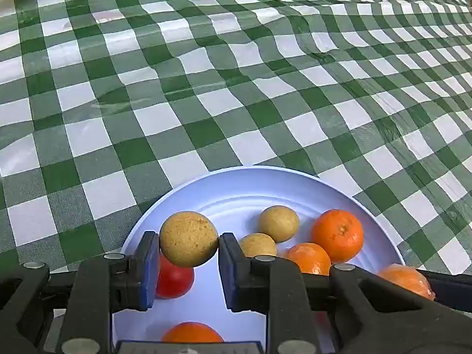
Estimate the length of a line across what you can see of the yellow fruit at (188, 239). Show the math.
True size ≈ 2.3 cm
Endpoints: (188, 211), (188, 266)
Size in the image = 266 − 211 = 55 px
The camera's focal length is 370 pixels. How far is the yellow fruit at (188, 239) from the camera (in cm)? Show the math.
Distance = focal length × true size ÷ size in the image = 370 × 2.3 ÷ 55 = 15.5 cm
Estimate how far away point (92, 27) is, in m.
0.382
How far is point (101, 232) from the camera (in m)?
0.245
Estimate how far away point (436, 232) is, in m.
0.267
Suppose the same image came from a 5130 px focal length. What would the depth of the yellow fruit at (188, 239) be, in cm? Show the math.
Distance = focal length × true size ÷ size in the image = 5130 × 2.3 ÷ 55 = 214.5 cm
